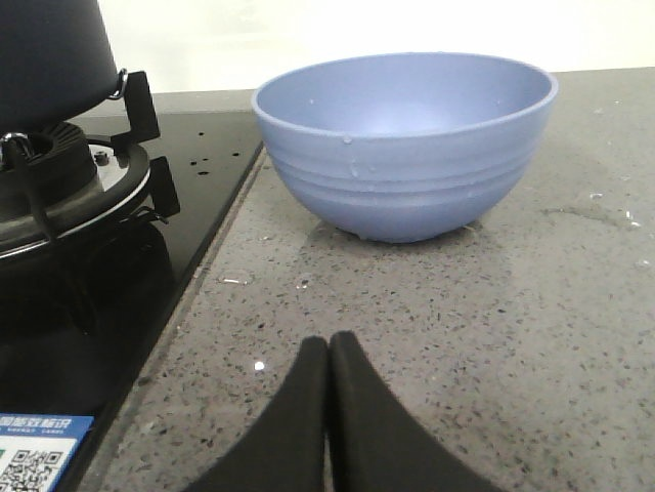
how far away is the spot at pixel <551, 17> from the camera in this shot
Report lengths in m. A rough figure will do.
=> about 0.53 m
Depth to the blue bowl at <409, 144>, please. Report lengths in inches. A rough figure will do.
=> about 7 in
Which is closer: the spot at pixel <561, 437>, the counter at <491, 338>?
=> the spot at pixel <561, 437>
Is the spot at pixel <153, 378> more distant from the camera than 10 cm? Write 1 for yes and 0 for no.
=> 1
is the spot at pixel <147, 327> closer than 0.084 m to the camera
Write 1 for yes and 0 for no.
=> 0
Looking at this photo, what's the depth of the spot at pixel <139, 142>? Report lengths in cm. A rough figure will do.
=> about 37 cm
